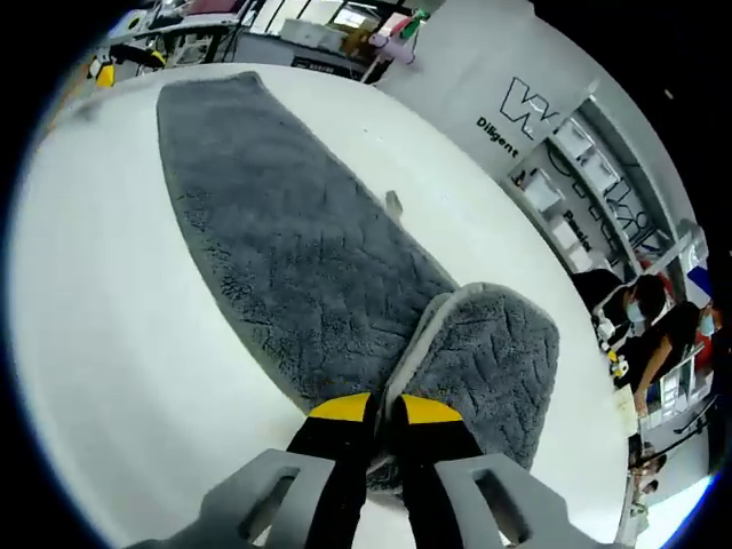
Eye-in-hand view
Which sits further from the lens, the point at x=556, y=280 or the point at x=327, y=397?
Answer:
the point at x=556, y=280
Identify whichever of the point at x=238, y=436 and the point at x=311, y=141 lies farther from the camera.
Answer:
the point at x=311, y=141
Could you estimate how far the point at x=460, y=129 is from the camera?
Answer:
202.1 centimetres
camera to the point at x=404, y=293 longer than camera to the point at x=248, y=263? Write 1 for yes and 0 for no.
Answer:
1
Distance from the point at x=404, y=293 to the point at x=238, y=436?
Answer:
14.0 centimetres
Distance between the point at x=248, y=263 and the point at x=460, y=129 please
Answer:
263.8 centimetres
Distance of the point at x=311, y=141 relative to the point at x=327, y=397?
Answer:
24.1 centimetres
